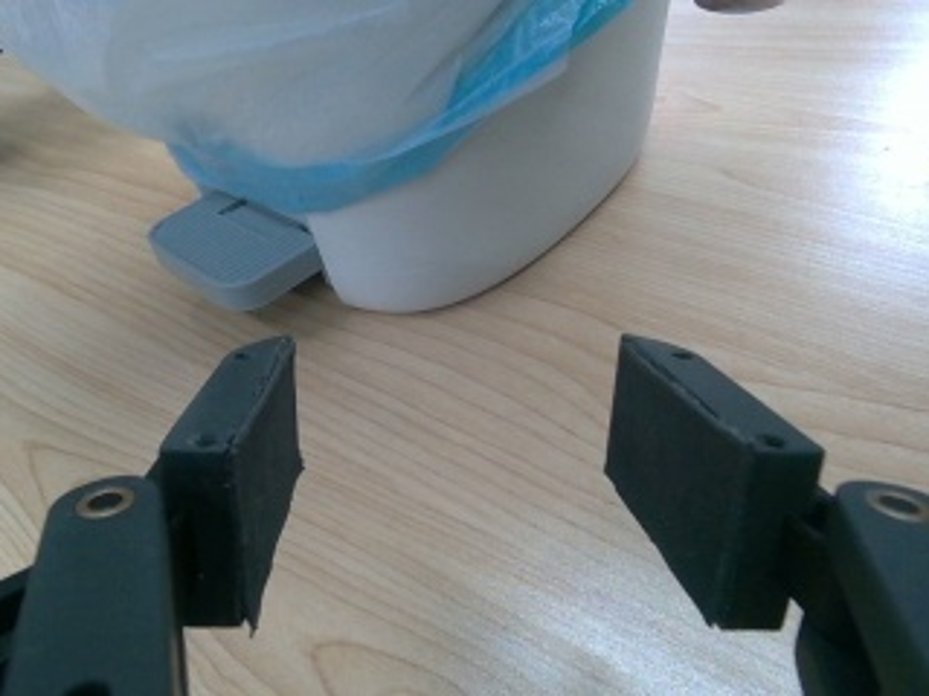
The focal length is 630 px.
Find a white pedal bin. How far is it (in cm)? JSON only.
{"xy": [512, 189], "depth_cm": 19.9}
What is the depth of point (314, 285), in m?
0.246
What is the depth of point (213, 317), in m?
0.244
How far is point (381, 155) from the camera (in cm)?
16.6
